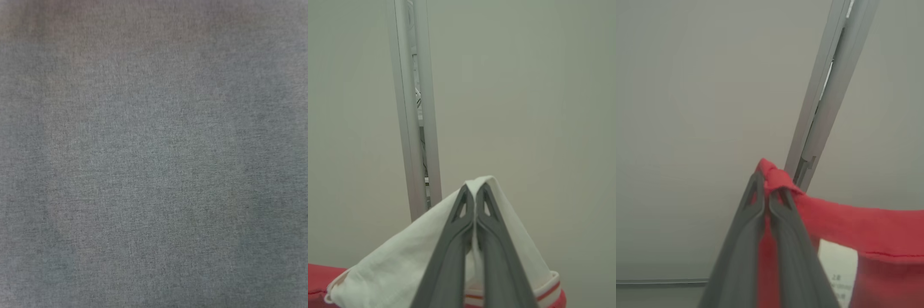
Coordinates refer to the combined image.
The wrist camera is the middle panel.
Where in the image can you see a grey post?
(414, 107)

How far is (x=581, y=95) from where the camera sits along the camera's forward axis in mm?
362

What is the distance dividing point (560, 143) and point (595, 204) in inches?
5.18

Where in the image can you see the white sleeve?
(391, 266)

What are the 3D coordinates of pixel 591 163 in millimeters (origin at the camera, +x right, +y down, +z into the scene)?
(234, 17, 366)

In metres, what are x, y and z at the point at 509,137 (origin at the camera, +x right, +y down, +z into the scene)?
(0.092, -0.033, 0.405)

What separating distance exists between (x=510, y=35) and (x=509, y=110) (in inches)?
4.85

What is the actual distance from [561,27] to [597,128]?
181 mm

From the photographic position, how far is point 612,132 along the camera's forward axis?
34.9 cm

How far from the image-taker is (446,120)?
1.325 ft

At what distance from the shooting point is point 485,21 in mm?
368

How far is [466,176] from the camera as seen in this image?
420 millimetres

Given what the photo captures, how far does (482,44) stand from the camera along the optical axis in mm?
377

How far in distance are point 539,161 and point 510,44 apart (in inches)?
8.40

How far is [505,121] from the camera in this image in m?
0.400

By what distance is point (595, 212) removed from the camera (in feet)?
1.218
